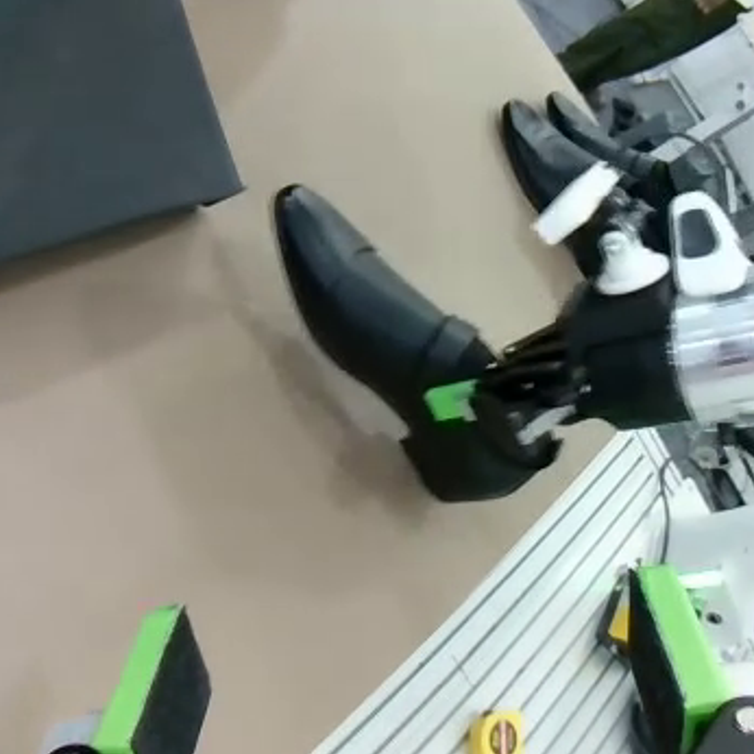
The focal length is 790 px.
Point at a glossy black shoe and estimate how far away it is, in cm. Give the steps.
Position in the image: (382, 332)
Edges: (285, 191), (514, 491)
Size in pixels = √((514 − 285)² + (491 − 191)²) = 377 px
Real size ≈ 26.5 cm
Depth = focal length × real size ÷ size in pixels = 790 × 26.5 ÷ 377 = 55.5 cm
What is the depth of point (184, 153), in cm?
50.8
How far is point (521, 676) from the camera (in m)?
0.811
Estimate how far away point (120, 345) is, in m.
0.510
